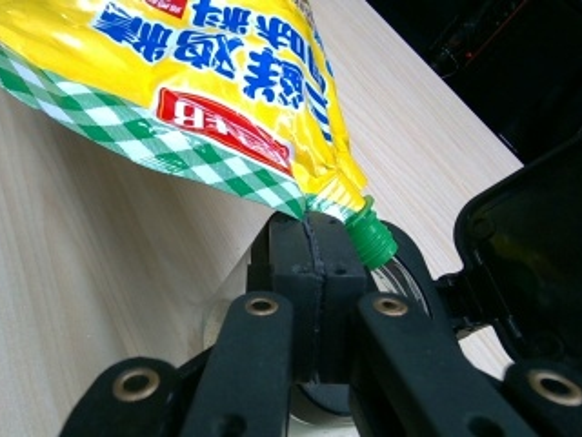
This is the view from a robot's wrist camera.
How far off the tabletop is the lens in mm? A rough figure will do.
183 millimetres
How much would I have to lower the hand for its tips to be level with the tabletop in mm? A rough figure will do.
103 millimetres
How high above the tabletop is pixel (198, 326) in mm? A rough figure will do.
0 millimetres
